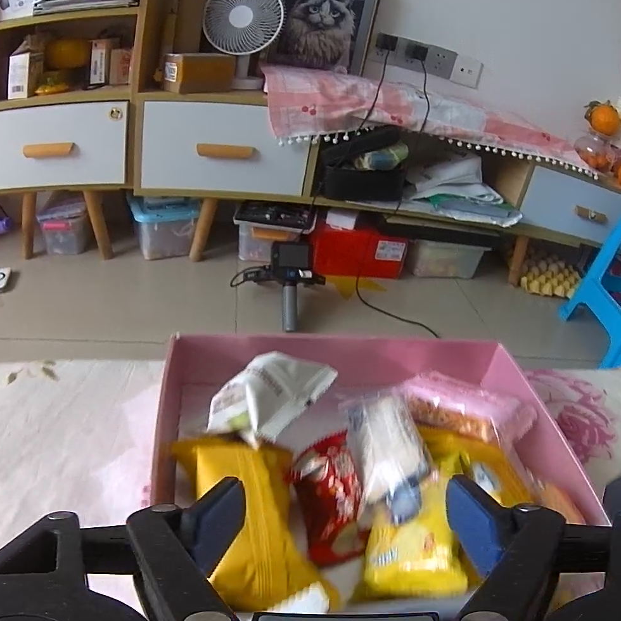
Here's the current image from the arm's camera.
**The small red packet at (x=324, y=476) doesn't move. Which direction in the frame, up or down, does the pink box at (x=201, y=362) have to travel to reach it?**
down

**If the fingers spread to 8 centimeters, is the small red packet at (x=324, y=476) too wide for them?**
no

**In the picture, would the small red packet at (x=324, y=476) be moved right or left to get to the pink box at (x=201, y=362)?**
left

